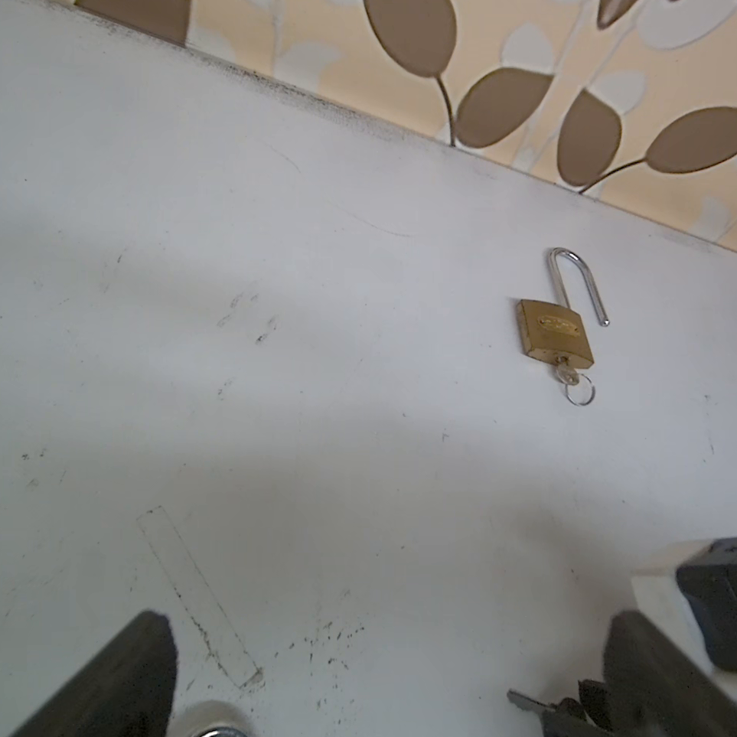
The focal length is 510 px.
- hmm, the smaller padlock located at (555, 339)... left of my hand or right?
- Right
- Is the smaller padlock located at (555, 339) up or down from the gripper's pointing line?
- Down
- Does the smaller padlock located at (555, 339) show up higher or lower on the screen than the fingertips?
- Higher
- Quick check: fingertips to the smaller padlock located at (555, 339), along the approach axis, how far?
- 28.5 centimeters
